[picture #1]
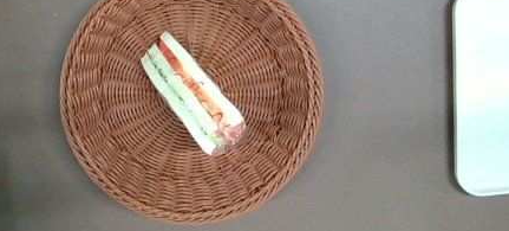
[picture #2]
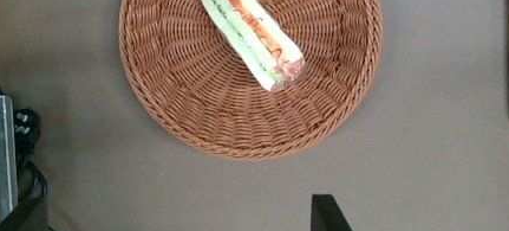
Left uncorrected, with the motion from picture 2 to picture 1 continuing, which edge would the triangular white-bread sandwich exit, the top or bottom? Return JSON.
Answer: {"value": "bottom"}
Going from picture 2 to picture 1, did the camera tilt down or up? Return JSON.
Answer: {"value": "up"}
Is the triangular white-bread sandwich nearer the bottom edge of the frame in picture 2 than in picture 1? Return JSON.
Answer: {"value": "no"}
